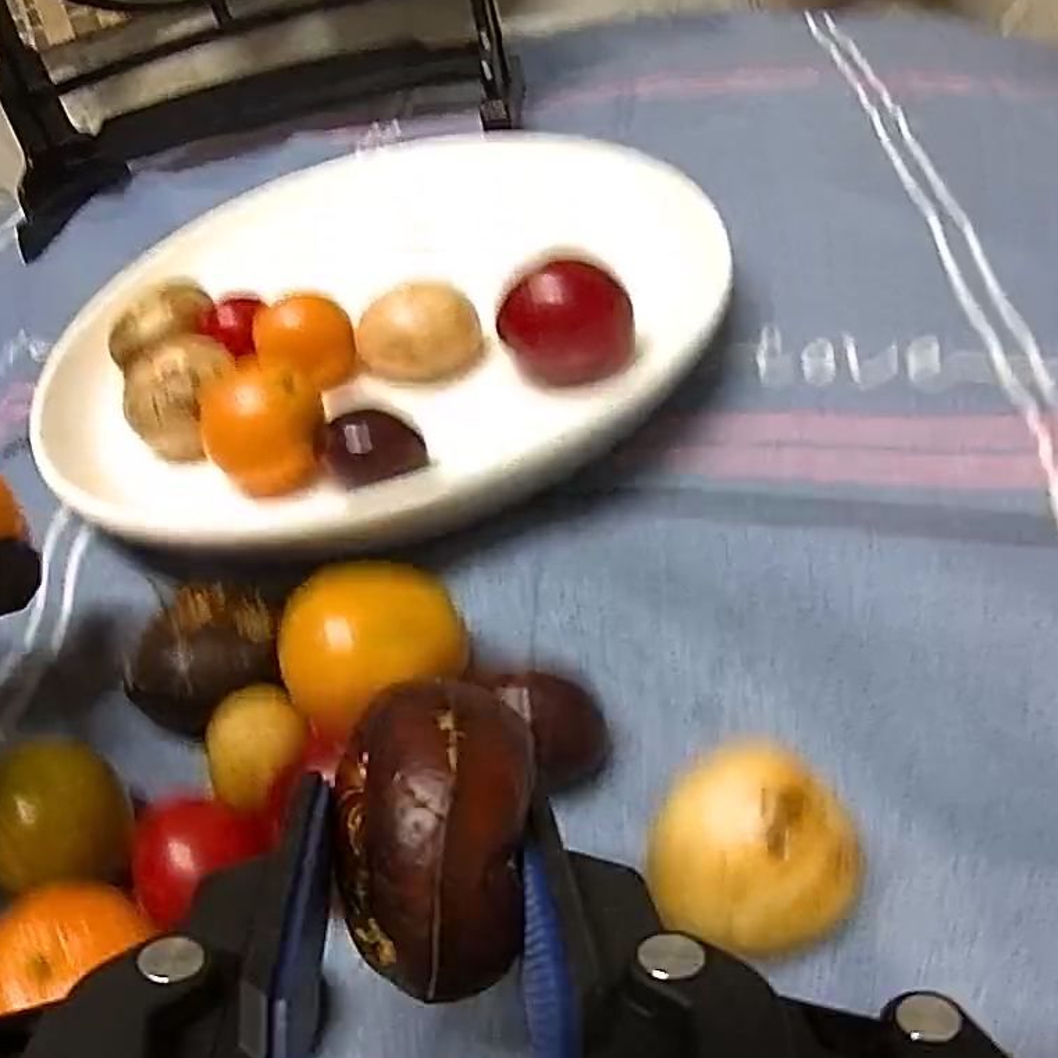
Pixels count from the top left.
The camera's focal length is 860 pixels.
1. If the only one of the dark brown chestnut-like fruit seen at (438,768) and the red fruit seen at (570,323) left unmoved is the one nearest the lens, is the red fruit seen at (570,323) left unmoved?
no
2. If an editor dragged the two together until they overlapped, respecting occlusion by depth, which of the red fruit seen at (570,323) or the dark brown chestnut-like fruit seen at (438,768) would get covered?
the red fruit
